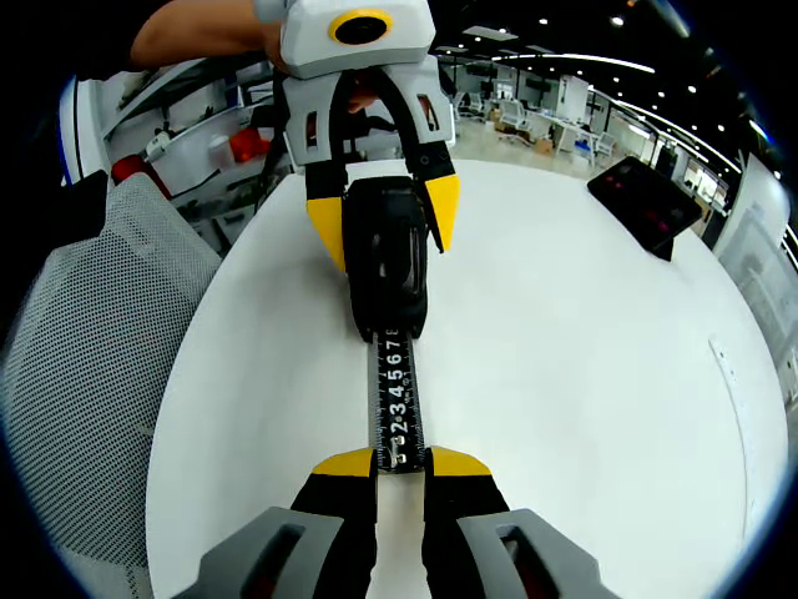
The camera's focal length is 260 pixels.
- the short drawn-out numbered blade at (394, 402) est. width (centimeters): 2
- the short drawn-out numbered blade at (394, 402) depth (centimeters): 13
